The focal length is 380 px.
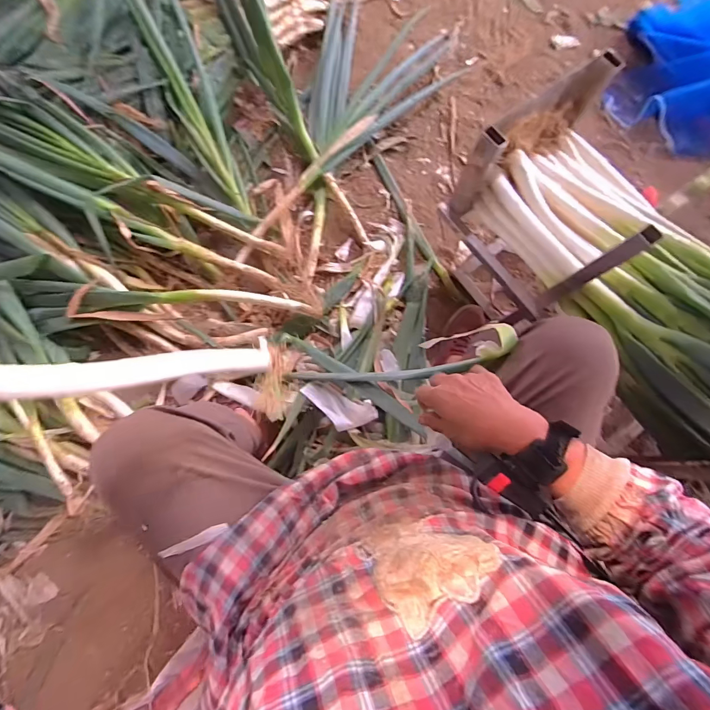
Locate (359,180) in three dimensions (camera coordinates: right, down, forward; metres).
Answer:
(0.010, -0.425, 0.924)

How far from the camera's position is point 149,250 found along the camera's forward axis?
81.5 centimetres

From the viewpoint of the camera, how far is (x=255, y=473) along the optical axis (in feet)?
1.434

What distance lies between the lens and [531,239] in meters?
0.653

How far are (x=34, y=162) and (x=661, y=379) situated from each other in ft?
3.817

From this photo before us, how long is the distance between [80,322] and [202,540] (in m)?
0.608

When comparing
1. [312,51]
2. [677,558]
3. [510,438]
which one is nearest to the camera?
[677,558]

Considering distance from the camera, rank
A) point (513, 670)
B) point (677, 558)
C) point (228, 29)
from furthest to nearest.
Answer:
point (228, 29) > point (677, 558) > point (513, 670)

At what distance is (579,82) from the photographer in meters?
0.642

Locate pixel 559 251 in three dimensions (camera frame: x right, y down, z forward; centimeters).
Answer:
(32.7, -16.6, 61.0)

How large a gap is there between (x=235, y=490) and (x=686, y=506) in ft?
1.342

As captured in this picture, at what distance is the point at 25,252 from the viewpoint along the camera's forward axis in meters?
0.731

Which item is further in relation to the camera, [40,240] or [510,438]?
[40,240]

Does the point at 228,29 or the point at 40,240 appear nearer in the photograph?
the point at 40,240

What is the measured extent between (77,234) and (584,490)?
0.980 metres

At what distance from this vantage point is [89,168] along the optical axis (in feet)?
2.509

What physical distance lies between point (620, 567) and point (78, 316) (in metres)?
0.890

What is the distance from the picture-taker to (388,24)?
994 millimetres

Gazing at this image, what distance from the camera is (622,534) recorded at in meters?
0.312

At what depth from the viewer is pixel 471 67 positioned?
96.8 centimetres

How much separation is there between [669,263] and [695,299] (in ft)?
0.214

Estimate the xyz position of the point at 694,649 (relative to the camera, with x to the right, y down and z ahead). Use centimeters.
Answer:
(21.9, 19.1, 24.8)

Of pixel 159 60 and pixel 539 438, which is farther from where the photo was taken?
pixel 159 60
